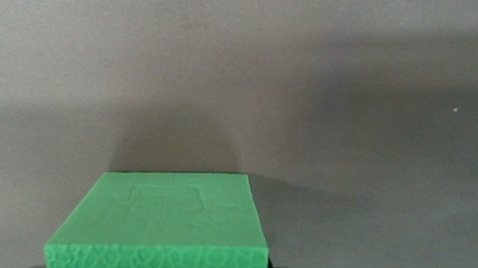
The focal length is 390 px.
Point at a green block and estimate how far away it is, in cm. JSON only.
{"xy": [156, 263], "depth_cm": 10.1}
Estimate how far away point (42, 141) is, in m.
0.162
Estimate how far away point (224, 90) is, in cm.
15.8
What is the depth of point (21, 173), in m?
0.164
